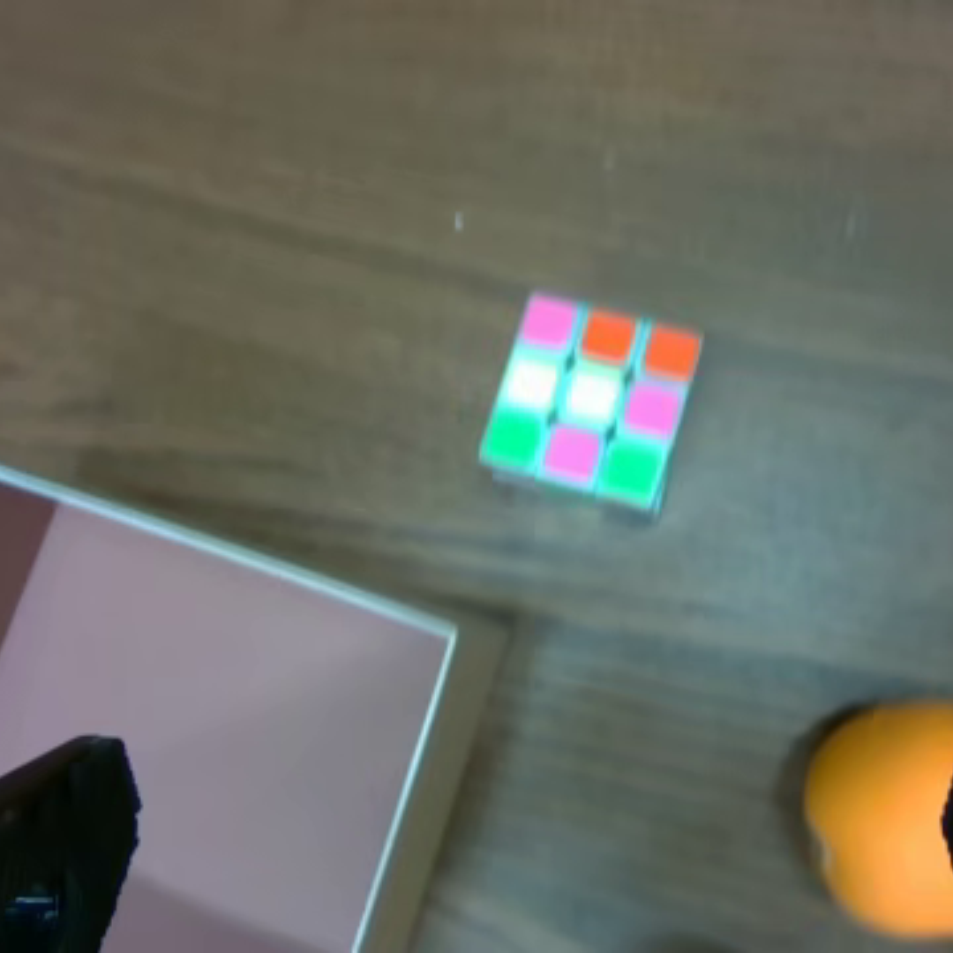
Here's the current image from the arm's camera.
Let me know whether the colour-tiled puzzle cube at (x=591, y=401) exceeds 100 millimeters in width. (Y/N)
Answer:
N
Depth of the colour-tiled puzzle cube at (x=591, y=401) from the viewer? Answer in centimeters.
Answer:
I'd estimate 26.0 centimeters.
